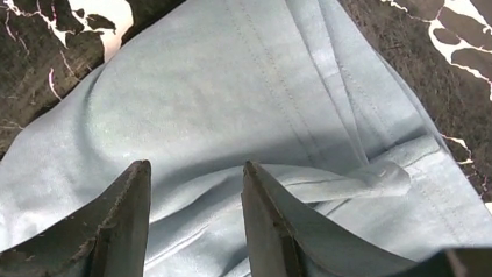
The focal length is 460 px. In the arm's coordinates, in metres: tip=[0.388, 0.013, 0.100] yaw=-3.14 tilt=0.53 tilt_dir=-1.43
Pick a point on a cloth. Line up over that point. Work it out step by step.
Cloth: pixel (258, 71)
Spot straight below the gripper: (210, 95)
Gap right in the picture ≈ 0.024 m
Gap up in the picture ≈ 0.014 m
Picture right, in the arm's axes = (cos(yaw), sin(yaw)) = (cos(-3.14), sin(-3.14)) = (-1.000, -0.002)
Picture up, in the arm's axes = (-sin(yaw), cos(yaw)) = (0.002, -1.000)
Move = gap right · picture right + gap up · picture up = 0.024 · (-1.000, -0.002) + 0.014 · (0.002, -1.000) = (-0.024, -0.014) m
New position = tip + move = (0.388, 0.013) + (-0.024, -0.014) = (0.364, -0.001) m
Length of the move = √((-0.024)² + (-0.014)²) = 0.028 m
Lined up to begin with (within 0.02 m)? 0.028 ≥ 0.02, so no
